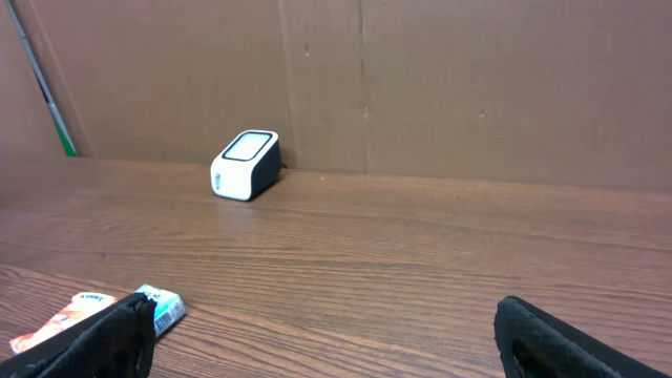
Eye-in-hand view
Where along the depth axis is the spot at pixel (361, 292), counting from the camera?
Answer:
36.2 cm
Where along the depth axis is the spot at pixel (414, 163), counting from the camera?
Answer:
62.0 cm
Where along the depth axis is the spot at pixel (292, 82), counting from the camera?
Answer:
63.0 cm
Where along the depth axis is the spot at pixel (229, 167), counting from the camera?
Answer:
57.5 cm
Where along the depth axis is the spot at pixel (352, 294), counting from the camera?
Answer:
36.1 cm
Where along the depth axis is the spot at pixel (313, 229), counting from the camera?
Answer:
48.4 cm
